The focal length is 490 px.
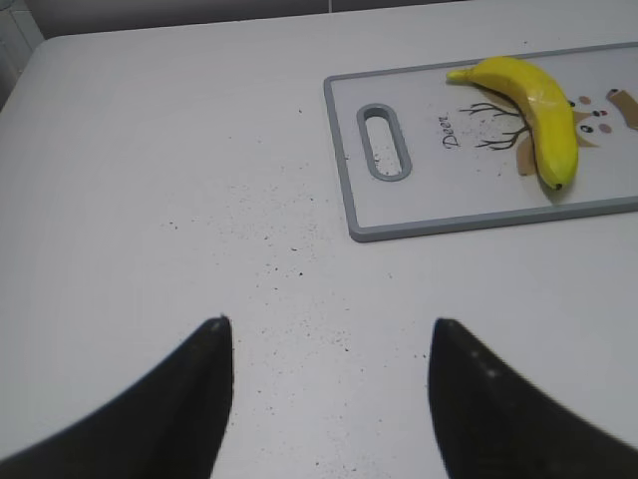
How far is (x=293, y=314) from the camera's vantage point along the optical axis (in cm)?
37.2

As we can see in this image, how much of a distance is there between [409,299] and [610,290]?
0.150m

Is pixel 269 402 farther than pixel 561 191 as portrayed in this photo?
No

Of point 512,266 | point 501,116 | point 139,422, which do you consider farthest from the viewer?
point 501,116

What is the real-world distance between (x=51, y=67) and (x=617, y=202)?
631mm

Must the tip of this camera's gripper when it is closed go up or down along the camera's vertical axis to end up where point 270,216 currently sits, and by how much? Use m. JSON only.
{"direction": "up", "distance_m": 0.040}

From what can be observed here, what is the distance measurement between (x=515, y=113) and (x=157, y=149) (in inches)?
14.28

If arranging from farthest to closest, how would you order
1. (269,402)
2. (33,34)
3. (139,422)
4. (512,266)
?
(33,34) > (512,266) > (269,402) > (139,422)

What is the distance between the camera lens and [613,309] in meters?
0.361

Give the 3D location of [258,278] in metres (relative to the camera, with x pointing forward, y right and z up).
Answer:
(0.394, -0.051, -0.044)

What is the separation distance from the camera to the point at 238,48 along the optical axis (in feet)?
1.991

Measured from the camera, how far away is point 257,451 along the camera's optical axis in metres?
0.313

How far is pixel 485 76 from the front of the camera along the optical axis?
50.2 cm

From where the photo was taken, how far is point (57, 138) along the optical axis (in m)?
0.516

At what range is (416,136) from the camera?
48.1 centimetres

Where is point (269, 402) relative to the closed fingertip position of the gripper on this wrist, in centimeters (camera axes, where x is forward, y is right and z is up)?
(21.1, -3.8, -8.7)

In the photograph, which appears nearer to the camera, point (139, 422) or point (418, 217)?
point (139, 422)

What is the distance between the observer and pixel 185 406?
85 millimetres

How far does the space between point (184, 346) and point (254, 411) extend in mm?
249

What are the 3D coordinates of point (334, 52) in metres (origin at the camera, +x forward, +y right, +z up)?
(0.589, 0.015, 0.206)

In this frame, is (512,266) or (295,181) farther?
(295,181)

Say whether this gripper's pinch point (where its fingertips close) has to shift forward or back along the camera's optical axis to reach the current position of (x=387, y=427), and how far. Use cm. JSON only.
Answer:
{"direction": "forward", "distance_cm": 19.7}

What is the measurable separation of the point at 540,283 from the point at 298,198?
21.3 cm

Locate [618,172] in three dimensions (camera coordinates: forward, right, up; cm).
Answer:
(43.7, 26.2, 4.6)

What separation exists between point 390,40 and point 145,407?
0.588 metres

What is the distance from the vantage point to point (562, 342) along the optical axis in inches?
13.67

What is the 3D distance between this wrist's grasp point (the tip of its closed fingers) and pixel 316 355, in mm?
239
